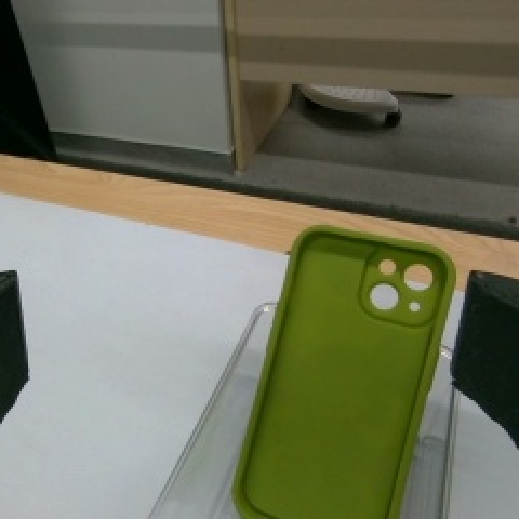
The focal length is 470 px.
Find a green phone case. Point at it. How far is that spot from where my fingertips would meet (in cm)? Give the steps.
Where the fingertips would meet: pixel (233, 286), depth ≈ 11.2 cm
Green phone case: pixel (370, 284), depth ≈ 23.0 cm
Ahead = object depth − fingertip depth = 23.0 − 11.2 = 11.8 cm
Right of the fingertips ≈ 7.7 cm
Down from the fingertips ≈ 0.6 cm
Distance = √(ahead² + right² + down²) = √(11.8² + 7.7² + 0.6²) = 14.1 cm
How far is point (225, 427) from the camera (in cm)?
28.0
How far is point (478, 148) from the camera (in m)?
1.596
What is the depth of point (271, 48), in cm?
132.4
